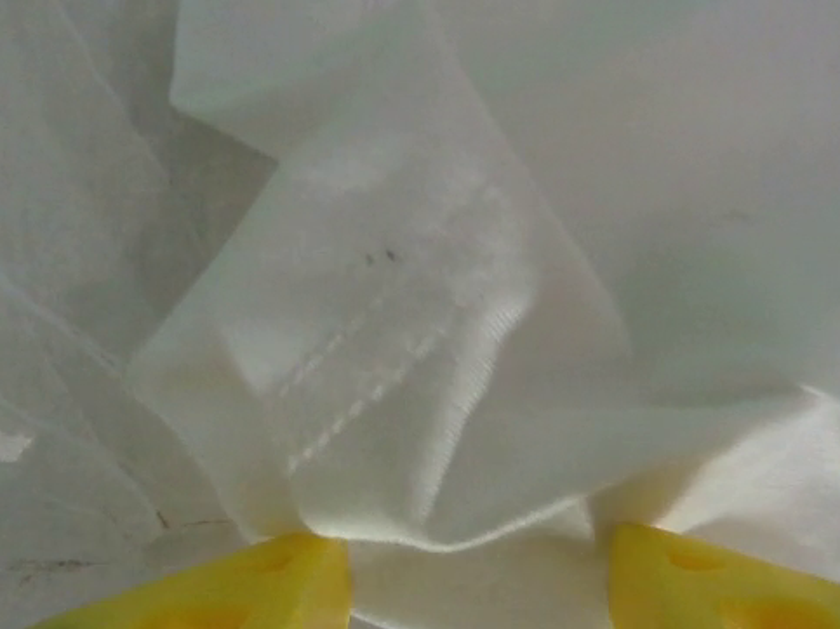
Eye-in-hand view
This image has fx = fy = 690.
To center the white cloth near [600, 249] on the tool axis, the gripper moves 0.7 inches right and 1.4 inches up.
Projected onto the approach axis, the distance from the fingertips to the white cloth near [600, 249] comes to 1.0 inches.
